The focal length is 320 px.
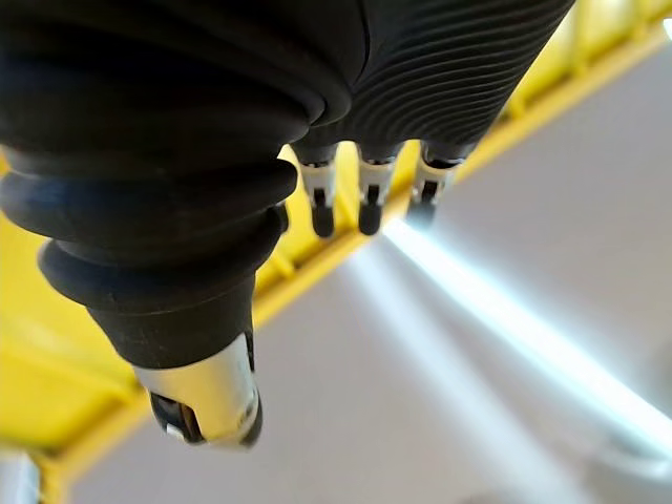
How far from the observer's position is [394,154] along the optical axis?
112 mm

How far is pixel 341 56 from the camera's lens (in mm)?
59

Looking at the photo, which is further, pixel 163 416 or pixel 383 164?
pixel 383 164

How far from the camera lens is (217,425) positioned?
7.8cm

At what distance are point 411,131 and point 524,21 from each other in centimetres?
3.7

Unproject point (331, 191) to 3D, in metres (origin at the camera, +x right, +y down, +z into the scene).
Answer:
(0.001, -0.035, 0.152)

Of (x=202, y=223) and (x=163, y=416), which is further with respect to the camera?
(x=163, y=416)

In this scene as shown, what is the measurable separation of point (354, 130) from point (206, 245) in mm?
59

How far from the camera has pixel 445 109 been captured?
0.080 metres

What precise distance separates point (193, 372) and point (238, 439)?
2.8cm

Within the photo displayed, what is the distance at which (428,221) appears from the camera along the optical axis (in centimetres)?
21.1

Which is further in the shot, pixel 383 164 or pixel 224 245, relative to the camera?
pixel 383 164

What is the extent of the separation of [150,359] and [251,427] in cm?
3.7

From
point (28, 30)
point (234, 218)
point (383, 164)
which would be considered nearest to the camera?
point (28, 30)

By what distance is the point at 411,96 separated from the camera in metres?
0.078

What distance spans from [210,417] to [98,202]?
0.183ft

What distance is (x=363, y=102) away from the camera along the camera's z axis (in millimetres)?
81

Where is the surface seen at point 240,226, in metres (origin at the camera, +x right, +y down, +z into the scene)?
(-0.017, -0.007, 0.062)

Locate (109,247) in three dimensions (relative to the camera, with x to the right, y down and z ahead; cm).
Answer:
(-3.4, -0.3, 4.9)

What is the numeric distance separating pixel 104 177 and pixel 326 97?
4.2cm

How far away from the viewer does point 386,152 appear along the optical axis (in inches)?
4.27

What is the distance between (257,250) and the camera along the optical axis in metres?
0.065

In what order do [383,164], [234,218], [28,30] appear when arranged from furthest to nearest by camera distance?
1. [383,164]
2. [234,218]
3. [28,30]
